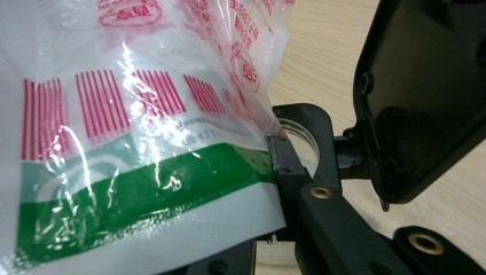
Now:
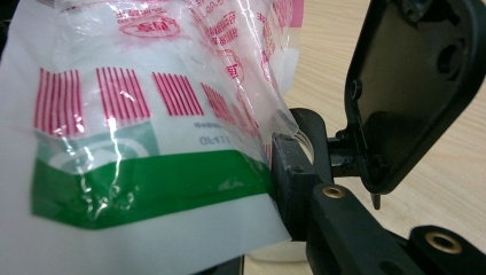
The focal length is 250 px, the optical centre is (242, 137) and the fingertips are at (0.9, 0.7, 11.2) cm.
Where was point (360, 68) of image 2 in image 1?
[372, 59]
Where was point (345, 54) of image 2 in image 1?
[352, 44]
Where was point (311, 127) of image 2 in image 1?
[315, 125]
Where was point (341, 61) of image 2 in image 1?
[346, 51]
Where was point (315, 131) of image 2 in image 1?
[320, 128]
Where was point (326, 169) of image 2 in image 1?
[332, 170]
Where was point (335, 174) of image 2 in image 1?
[342, 176]
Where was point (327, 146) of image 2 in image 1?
[333, 145]
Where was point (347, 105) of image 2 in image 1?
[356, 101]
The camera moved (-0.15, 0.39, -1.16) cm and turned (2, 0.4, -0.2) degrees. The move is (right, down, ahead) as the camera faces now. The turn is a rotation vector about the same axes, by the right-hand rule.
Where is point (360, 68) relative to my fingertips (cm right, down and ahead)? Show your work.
Same point in image 1: (372, 59)
Lens distortion: small
Without the rotation = (372, 59) rotated by (-2, -0.4, 0.2) degrees = (369, 69)
Parallax in x = 369 - 360 = 9 px, too small to triangulate
Depth by eye ~ 12.8 cm
Right of the camera = (x - centre x) * depth / focal length = (360 - 242) * 12.8 / 250 = 6.0 cm
Down from the camera = (y - centre y) * depth / focal length = (68 - 137) * 12.8 / 250 = -3.5 cm
Offset = (right, down, depth) - fingertips = (6.0, -3.5, 12.8) - (0.9, 0.7, 11.2) = (5.1, -4.2, 1.6) cm
If I closed now, would that point be between the fingertips? no
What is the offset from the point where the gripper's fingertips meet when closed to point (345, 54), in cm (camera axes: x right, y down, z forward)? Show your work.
Same point in image 1: (352, 44)
Lens distortion: small
Without the rotation = (352, 44) rotated by (-2, -0.4, 0.2) degrees = (349, 54)
Parallax in x = 349 - 345 = 4 px, too small to triangulate
Depth by eye ~ 32.0 cm
Right of the camera = (x - centre x) * depth / focal length = (345 - 242) * 32.0 / 250 = 13.2 cm
Down from the camera = (y - centre y) * depth / focal length = (54 - 137) * 32.0 / 250 = -10.6 cm
Offset = (right, down, depth) - fingertips = (13.2, -10.6, 32.0) - (0.9, 0.7, 11.2) = (12.3, -11.3, 20.8) cm
If I closed now, would that point be between the fingertips? no
